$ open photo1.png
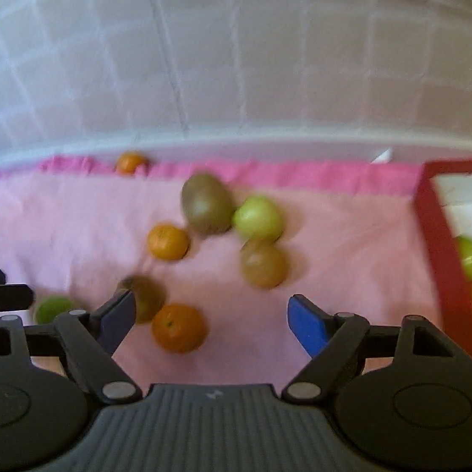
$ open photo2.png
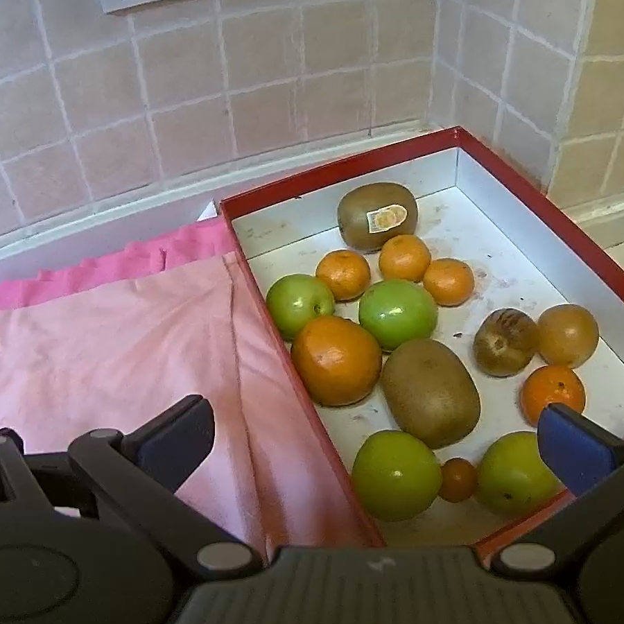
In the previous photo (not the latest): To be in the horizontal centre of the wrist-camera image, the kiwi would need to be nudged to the right.
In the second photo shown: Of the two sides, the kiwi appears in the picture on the right.
